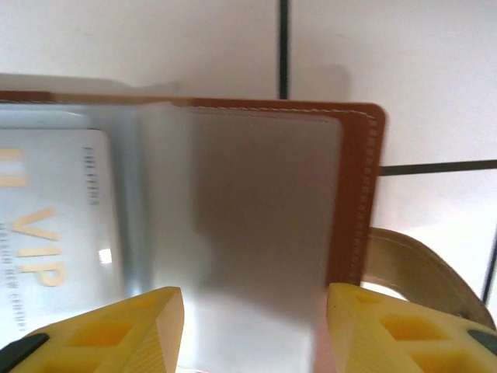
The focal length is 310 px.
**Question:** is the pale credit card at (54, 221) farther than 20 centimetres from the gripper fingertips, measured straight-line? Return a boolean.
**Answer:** false

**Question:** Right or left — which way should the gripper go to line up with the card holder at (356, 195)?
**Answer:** right

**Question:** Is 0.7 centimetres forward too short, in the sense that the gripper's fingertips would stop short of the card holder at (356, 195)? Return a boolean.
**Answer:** true

